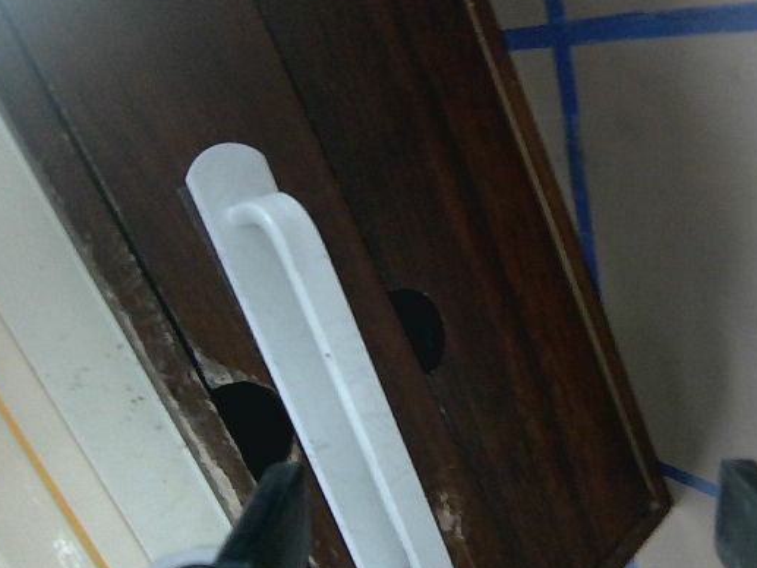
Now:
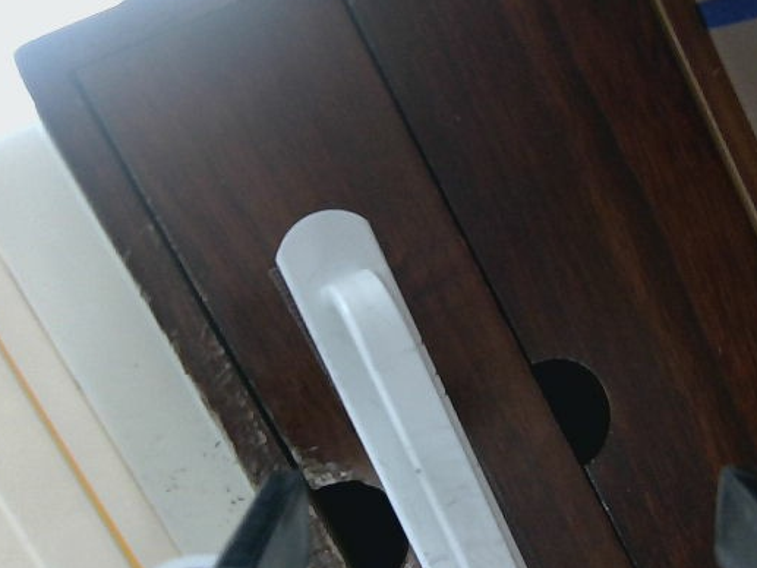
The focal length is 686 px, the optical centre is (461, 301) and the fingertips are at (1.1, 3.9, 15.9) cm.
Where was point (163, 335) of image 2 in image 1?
[71, 240]
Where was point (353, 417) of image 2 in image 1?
[252, 324]
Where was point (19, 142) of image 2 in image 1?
out of view
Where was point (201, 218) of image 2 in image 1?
[114, 135]
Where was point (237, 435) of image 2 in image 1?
[146, 335]
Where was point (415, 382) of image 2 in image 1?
[328, 283]
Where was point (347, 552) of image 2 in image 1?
[241, 443]
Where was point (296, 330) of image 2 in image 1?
[201, 244]
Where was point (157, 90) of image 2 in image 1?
[73, 10]
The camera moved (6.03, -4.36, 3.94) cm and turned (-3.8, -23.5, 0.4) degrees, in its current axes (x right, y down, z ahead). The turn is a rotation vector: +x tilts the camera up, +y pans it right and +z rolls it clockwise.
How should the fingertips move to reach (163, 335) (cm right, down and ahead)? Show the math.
Same point in image 1: (71, 240)
Lens distortion: small
With the camera's turn undone = (71, 240) rotated by (3.8, 23.5, -0.4) degrees = (386, 205)
Shift in x = 386 - 163 = 223 px
Pixels from centre = 386 - 461 = -75 px
Depth = (focal length · move right - pixels from centre · move ahead) / shift = (686 · 6.03 - (-75) · 3.94) / 223 = (4136.58 - (-295.5)) / 223 = 4432.08 / 223 = 19.9 cm
Right of the camera = (x - centre x) · depth / focal length = (163 - 461) · 19.9 / 686 = -8.6 cm
Down from the camera = (y - centre y) · depth / focal length = (335 - 301) · 19.9 / 686 = 1.0 cm
Offset = (right, down, depth) - fingertips = (-8.6, 1.0, 19.9) - (1.1, 3.9, 15.9) = (-9.7, -2.9, 4.0) cm
Between the fingers? no
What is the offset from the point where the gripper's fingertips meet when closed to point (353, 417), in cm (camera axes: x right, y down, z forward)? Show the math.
Same point in image 1: (252, 324)
Lens distortion: small
With the camera's turn undone = (252, 324) rotated by (3.8, 23.5, -0.4) degrees = (540, 278)
Shift in x = 540 - 353 = 187 px
Pixels from centre = 540 - 461 = 79 px
Depth = (focal length · move right - pixels from centre · move ahead) / shift = (686 · 6.03 - 79 · 3.94) / 187 = (4136.58 - 311.26) / 187 = 3825.32 / 187 = 20.5 cm
Right of the camera = (x - centre x) · depth / focal length = (353 - 461) · 20.5 / 686 = -3.2 cm
Down from the camera = (y - centre y) · depth / focal length = (417 - 301) · 20.5 / 686 = 3.5 cm
Offset = (right, down, depth) - fingertips = (-3.2, 3.5, 20.5) - (1.1, 3.9, 15.9) = (-4.3, -0.4, 4.6) cm
Between the fingers? no
